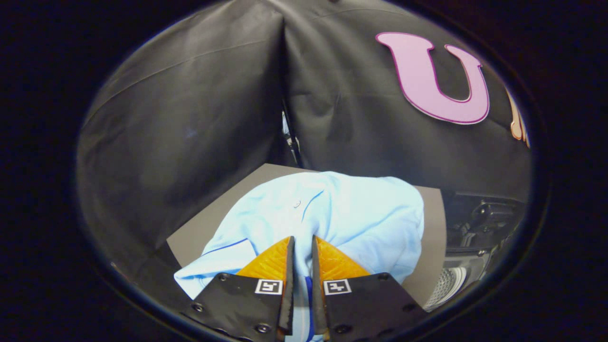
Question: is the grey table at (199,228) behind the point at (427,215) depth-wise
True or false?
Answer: True

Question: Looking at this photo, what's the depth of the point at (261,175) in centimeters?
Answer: About 32.1 cm

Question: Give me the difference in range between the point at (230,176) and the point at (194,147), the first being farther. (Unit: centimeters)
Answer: About 8.1 cm

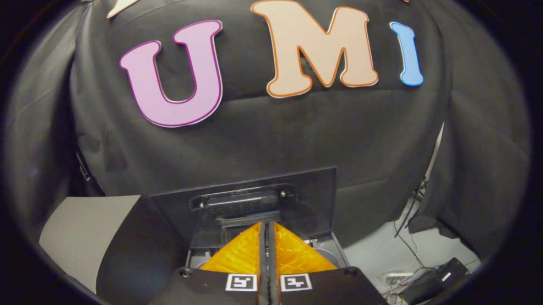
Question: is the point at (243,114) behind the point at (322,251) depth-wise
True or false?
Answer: True

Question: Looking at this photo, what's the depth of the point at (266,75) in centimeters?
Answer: About 37.8 cm

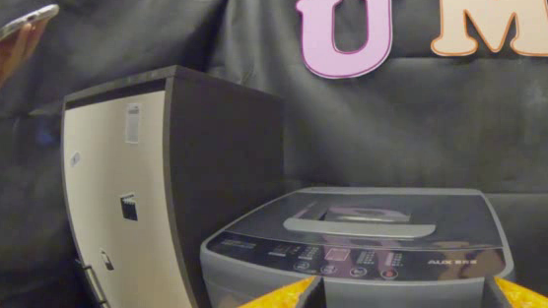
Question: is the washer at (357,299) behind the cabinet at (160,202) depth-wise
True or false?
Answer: False

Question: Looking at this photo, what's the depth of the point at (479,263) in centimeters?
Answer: About 26.2 cm

